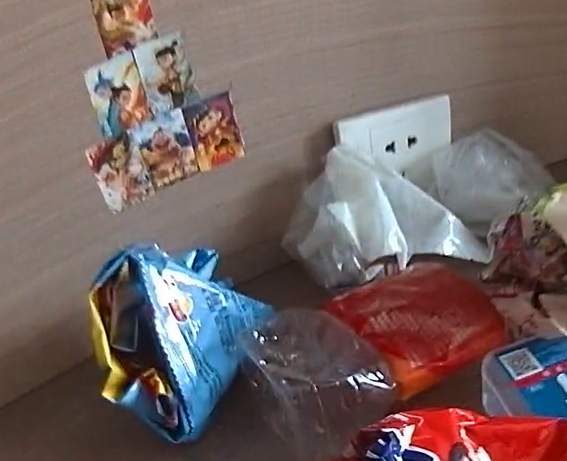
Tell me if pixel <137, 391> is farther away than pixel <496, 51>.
No.
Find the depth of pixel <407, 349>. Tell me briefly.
Its depth is about 7.3 inches.
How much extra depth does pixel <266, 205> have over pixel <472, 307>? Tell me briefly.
Roughly 4.5 inches.
